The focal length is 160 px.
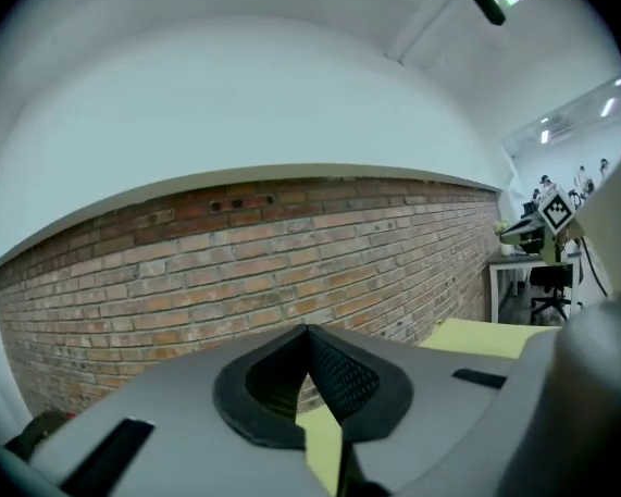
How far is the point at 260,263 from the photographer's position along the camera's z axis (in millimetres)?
545

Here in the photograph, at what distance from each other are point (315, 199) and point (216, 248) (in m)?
0.41

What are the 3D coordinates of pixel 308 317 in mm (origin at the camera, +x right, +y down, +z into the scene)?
(-8, 250, 571)

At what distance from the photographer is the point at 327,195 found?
0.65m

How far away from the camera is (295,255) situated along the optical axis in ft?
1.92

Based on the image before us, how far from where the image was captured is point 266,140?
44.3 centimetres

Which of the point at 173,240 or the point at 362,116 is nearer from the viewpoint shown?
the point at 173,240

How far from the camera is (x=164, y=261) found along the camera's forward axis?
1.456ft

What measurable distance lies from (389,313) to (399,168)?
65.5cm

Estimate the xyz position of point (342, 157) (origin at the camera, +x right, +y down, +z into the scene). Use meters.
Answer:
(0.111, -0.318, 0.521)

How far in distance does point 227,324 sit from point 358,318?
49.4 centimetres

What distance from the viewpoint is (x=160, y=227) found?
448 millimetres

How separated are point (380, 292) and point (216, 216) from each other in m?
0.72

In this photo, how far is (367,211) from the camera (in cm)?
70.6

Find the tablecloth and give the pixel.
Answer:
(484, 337)

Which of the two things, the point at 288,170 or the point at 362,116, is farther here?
the point at 362,116

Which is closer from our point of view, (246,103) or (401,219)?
(246,103)

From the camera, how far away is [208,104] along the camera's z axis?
0.39 m
